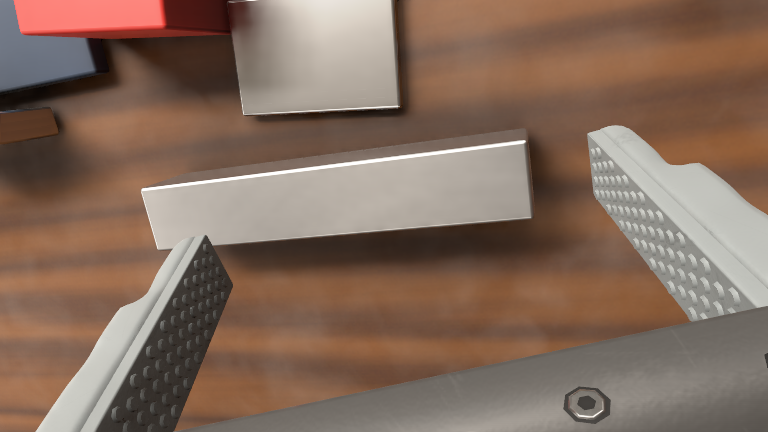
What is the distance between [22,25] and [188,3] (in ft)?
0.261

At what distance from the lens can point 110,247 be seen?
348mm

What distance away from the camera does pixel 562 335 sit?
0.287m

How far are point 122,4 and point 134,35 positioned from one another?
44mm

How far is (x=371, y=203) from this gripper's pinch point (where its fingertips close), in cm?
9.6

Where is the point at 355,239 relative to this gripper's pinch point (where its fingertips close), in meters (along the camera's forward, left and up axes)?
(0.149, 0.020, -0.014)

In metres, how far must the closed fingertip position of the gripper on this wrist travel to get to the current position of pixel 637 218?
0.064

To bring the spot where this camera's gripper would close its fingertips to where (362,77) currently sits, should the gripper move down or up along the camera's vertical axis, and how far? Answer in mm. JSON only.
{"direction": "up", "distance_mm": 70}

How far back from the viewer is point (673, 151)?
248 mm

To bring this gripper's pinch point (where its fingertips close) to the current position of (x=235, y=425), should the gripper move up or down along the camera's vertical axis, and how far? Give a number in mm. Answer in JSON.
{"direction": "down", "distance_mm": 28}

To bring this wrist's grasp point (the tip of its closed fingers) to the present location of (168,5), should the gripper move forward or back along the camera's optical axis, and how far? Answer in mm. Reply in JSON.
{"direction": "forward", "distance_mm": 77}

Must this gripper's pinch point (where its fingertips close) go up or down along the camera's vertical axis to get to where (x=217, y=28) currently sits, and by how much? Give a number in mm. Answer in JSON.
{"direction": "up", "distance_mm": 95}

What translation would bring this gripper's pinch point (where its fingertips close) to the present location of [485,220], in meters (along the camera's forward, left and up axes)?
(0.084, -0.042, -0.002)

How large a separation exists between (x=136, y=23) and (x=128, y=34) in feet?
0.117

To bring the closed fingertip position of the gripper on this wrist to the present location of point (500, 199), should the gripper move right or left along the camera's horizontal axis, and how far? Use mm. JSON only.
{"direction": "right", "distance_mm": 48}

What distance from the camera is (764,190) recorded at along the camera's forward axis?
0.243 metres

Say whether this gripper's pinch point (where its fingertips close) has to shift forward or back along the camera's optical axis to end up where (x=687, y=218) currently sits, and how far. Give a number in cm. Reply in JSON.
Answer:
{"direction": "back", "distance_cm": 5.5}

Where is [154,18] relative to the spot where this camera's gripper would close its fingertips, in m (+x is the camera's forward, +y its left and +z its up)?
(0.076, 0.104, 0.086)

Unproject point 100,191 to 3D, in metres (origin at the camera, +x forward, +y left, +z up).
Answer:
(0.337, 0.182, 0.016)

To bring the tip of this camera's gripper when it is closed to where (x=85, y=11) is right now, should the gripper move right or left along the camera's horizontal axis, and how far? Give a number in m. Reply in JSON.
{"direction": "left", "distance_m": 0.138}
